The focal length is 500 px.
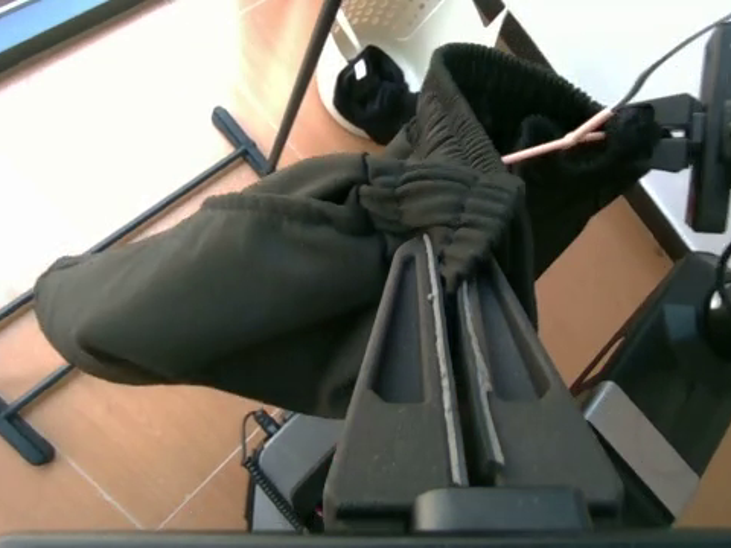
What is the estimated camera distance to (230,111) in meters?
1.275

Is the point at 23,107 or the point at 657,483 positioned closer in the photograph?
the point at 657,483

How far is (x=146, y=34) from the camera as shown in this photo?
1248mm

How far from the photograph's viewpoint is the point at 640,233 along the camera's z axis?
1592 millimetres

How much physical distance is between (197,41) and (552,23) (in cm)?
98.3

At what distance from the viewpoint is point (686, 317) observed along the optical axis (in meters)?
0.490

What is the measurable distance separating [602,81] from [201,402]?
1385 millimetres

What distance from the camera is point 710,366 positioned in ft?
1.589

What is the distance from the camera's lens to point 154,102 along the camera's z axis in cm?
122.5

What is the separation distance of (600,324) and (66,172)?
4.907 ft

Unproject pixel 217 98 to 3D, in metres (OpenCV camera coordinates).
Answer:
(-0.371, -0.444, 1.270)

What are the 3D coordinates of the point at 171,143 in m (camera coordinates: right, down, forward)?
(-0.464, -0.313, 1.219)

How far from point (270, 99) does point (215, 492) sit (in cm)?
97.0

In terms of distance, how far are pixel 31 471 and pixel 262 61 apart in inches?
42.67

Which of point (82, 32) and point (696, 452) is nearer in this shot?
point (696, 452)

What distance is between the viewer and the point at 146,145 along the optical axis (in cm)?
120.3

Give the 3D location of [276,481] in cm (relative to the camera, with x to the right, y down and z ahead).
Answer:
(-16.6, 39.2, 93.8)

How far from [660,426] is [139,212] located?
3.667 ft

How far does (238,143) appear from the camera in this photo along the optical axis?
124.4 cm

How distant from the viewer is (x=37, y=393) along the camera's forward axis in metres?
1.060
